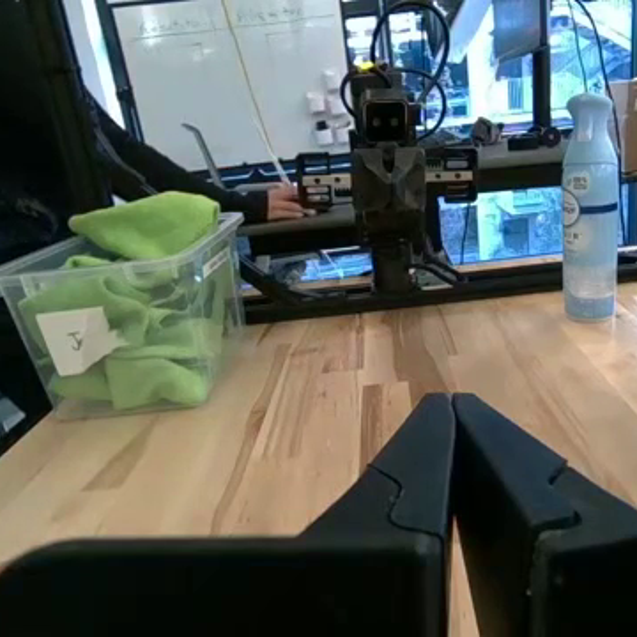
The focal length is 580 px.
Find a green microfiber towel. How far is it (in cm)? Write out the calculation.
Pixel: (149, 229)
Edges: (94, 243), (219, 211)
Apparent size = sqrt((219 - 94)**2 + (243 - 211)**2) = 129 px
Real size ~ 12.2 cm
Depth = focal length * real size / apparent size = 580 * 12.2 / 129 = 54.9 cm
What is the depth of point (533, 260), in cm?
88.4
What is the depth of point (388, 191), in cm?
56.0
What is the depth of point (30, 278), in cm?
47.8
